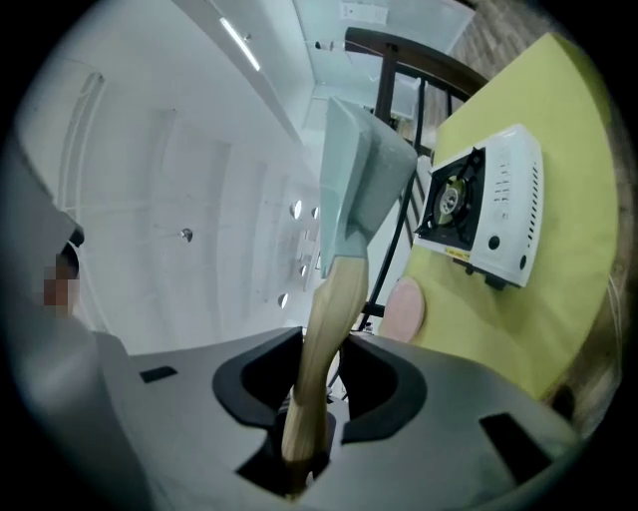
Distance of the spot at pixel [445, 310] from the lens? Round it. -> 34 cm
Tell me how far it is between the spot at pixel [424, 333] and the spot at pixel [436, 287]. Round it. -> 16 cm
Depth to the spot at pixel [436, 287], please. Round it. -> 41 cm
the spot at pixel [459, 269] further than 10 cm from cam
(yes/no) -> yes
